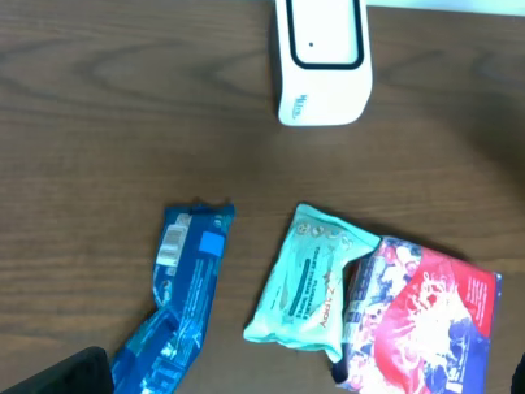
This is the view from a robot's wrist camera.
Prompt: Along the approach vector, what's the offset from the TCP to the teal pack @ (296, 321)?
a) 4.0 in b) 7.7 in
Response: b) 7.7 in

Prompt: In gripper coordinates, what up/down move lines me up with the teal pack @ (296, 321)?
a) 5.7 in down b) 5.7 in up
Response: a) 5.7 in down

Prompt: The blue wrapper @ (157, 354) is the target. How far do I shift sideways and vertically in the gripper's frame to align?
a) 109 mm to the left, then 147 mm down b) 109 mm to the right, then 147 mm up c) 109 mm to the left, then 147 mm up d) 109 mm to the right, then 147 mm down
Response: a) 109 mm to the left, then 147 mm down

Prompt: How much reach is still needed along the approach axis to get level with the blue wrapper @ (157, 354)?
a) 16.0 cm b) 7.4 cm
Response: a) 16.0 cm

